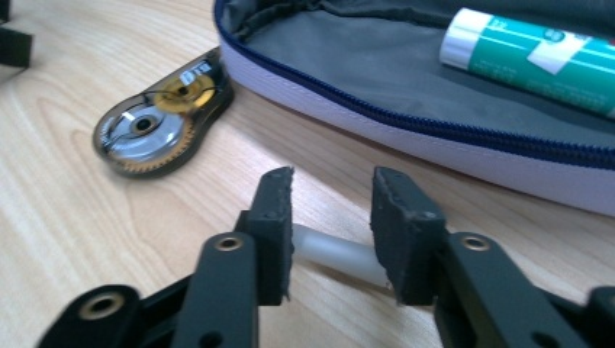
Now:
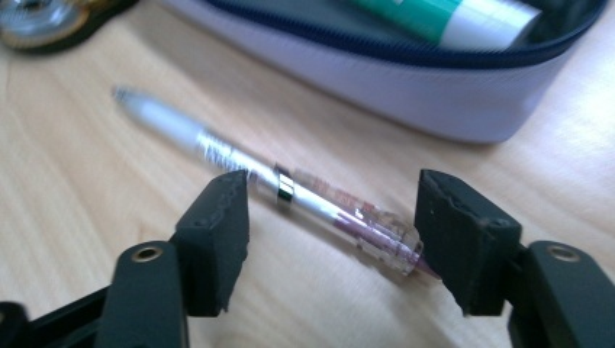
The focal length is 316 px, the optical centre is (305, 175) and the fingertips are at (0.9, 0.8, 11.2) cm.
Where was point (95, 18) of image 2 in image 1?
[202, 126]
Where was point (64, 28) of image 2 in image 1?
[178, 145]
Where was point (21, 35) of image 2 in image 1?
[137, 161]
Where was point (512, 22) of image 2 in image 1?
out of view
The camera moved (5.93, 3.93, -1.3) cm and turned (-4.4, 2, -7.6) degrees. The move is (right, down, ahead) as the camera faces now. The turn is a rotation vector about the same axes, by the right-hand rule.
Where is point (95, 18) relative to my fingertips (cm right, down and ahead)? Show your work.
Match in image 1: (202, 126)
Lens distortion: small
Corrected for the turn = (202, 126) rotated by (4.4, -2, 7.6) degrees = (197, 86)
Disparity in x = 197 - 95 = 102 px
Pixels from centre = 197 - 305 = -108 px
Depth = (focal length * move right - pixels from centre * move ahead) / disparity = (316 * 5.93 - (-108) * (-1.3)) / 102 = (1873.88 - 140.4) / 102 = 1733.48 / 102 = 17.0 cm
Right of the camera ~ -11.5 cm
Down from the camera ~ -8.6 cm
From the fingertips = (right, down, depth) - fingertips = (-11.5, -8.6, 17.0) - (0.9, 0.8, 11.2) = (-12.4, -9.4, 5.8) cm
If I closed now, would that point be between the fingertips? no
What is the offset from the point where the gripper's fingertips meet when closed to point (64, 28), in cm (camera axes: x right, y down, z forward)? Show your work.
Match in image 1: (178, 145)
Lens distortion: small
Corrected for the turn = (178, 145) rotated by (4.4, -2, 7.6) degrees = (170, 102)
Disparity in x = 170 - 64 = 106 px
Pixels from centre = 170 - 305 = -135 px
Depth = (focal length * move right - pixels from centre * move ahead) / disparity = (316 * 5.93 - (-135) * (-1.3)) / 106 = (1873.88 - 175.5) / 106 = 1698.38 / 106 = 16.0 cm
Right of the camera ~ -12.4 cm
Down from the camera ~ -7.5 cm
From the fingertips = (right, down, depth) - fingertips = (-12.4, -7.5, 16.0) - (0.9, 0.8, 11.2) = (-13.3, -8.3, 4.8) cm
If I closed now, would that point be between the fingertips? no
